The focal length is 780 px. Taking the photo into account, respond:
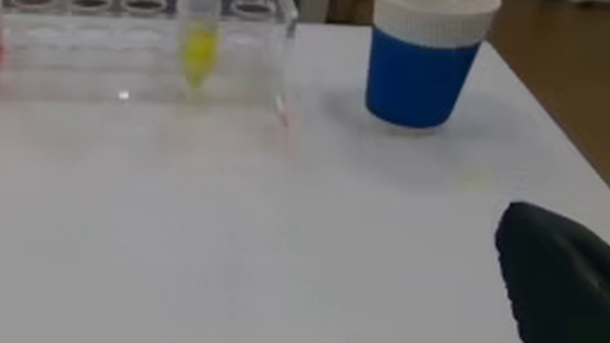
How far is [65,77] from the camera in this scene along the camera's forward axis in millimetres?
555

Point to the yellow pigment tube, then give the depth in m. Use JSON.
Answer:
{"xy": [198, 13], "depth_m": 0.539}

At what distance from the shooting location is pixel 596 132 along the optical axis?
2287 mm

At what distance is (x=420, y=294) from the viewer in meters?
0.42

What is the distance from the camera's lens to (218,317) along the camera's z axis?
0.38 meters

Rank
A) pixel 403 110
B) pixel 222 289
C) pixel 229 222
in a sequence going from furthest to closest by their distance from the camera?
pixel 403 110, pixel 229 222, pixel 222 289

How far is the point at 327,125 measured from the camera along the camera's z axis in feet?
1.86

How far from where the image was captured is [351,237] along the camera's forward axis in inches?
17.92

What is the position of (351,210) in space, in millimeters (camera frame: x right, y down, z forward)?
(26, 24, 479)

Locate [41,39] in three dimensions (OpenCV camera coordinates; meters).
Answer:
(-0.189, -0.097, 0.546)

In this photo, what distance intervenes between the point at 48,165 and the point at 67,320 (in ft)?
0.47

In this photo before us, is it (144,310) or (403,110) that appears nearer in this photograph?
(144,310)

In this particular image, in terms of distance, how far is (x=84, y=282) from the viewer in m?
0.39

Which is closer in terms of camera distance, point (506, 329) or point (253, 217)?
point (506, 329)

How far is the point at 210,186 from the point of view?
1.568ft

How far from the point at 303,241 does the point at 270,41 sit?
7.67 inches

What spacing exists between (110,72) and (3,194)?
0.530 feet

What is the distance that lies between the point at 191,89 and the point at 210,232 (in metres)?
0.17
